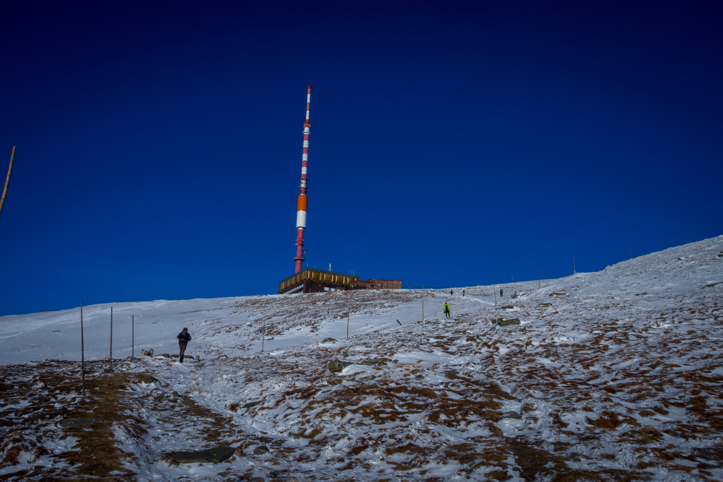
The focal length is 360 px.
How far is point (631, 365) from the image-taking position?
11484 mm

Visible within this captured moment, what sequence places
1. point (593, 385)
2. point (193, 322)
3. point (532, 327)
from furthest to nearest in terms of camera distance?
point (193, 322), point (532, 327), point (593, 385)

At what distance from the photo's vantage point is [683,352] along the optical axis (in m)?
11.7

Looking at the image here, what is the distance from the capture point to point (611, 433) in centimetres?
737

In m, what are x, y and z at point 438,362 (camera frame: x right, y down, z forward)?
(3.15, 5.00, 14.69)

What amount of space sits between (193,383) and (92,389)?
340cm

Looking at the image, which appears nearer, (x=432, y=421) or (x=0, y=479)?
(x=0, y=479)

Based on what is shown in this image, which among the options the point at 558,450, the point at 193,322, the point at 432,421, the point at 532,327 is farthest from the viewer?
the point at 193,322

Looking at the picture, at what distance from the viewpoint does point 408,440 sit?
7902 mm

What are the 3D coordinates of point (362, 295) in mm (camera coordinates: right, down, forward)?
(81, 7876, 51406)

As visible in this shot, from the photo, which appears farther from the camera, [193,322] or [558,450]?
[193,322]

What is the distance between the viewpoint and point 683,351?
11.9 m

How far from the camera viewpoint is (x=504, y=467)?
6.38 meters

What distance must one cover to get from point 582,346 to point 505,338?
3.46m

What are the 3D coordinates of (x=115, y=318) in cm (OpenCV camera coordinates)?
(-3115, 976, 4534)

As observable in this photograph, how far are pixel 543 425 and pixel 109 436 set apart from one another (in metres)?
9.57

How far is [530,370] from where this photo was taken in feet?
41.5

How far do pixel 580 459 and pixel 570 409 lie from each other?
2.68m

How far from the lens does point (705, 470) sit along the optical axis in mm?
5527

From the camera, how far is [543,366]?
505 inches

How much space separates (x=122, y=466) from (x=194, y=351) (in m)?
19.5

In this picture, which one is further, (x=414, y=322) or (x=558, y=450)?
(x=414, y=322)

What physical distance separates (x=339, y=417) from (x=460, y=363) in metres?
7.17
